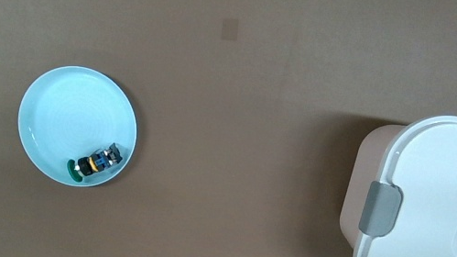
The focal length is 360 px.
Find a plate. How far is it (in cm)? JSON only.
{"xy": [74, 112], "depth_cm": 55.2}
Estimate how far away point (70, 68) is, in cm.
52.5
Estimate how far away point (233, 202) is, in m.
0.580
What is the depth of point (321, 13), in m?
0.501
